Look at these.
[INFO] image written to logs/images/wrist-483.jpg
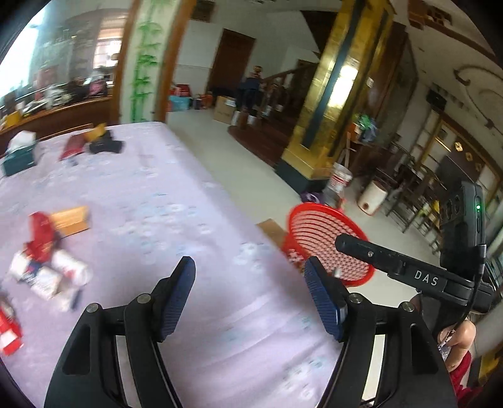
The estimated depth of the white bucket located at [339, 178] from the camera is 2.117m.
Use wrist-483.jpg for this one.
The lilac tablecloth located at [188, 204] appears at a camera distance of 0.349m.
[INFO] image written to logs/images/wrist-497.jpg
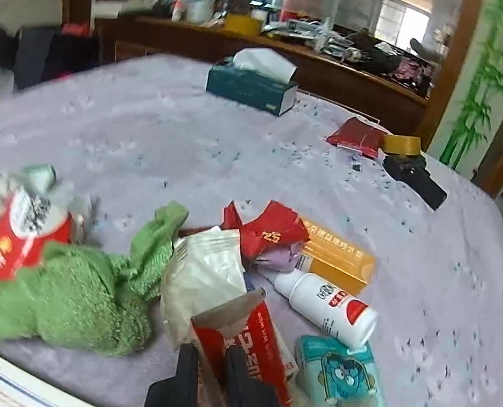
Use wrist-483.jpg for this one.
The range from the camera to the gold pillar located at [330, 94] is 1.502m.
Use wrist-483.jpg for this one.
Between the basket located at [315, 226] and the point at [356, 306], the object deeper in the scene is the basket located at [315, 226].
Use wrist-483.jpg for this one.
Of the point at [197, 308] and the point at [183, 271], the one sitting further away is the point at [197, 308].
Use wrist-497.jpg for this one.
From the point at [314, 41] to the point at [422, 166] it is 0.528m.
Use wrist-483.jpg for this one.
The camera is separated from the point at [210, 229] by 0.315m.
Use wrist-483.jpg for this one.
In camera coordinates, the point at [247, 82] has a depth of 2.433m.
